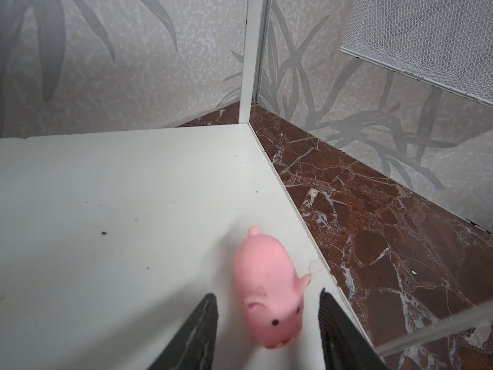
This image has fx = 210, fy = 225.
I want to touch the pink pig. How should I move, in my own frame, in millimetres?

right by 1 millimetre, up by 11 millimetres, back by 1 millimetre

